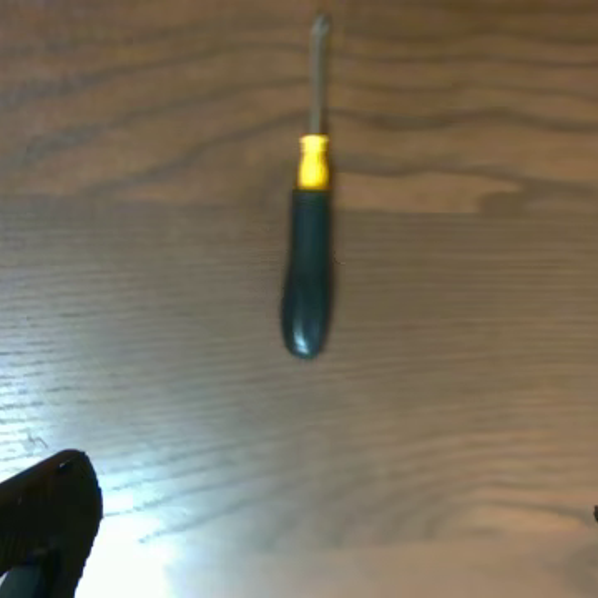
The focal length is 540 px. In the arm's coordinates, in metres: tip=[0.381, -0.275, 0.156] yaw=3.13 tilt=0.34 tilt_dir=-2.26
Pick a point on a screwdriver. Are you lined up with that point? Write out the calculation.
Screwdriver: pixel (306, 288)
Spot straight below the gripper: (265, 313)
Offset right in the image ≈ 0.017 m
Offset up in the image ≈ 0.014 m
Image right, in the arm's axes = (cos(yaw), sin(yaw)) = (cos(3.13), sin(3.13)) = (-1.000, 0.012)
Image up, in the arm's axes = (-sin(yaw), cos(yaw)) = (-0.012, -1.000)
Move = offset right * image right + offset up * image up = 0.017 * (-1.000, 0.012) + 0.014 * (-0.012, -1.000) = (-0.017, -0.014) m
Goal = tip + move = (0.381, -0.275) + (-0.017, -0.014) = (0.364, -0.289) m
Distance to move = sqrt((-0.017)^2 + (-0.014)^2) = 0.022 m
Lined up (within 0.02 m)? 0.022 >= 0.02, so no
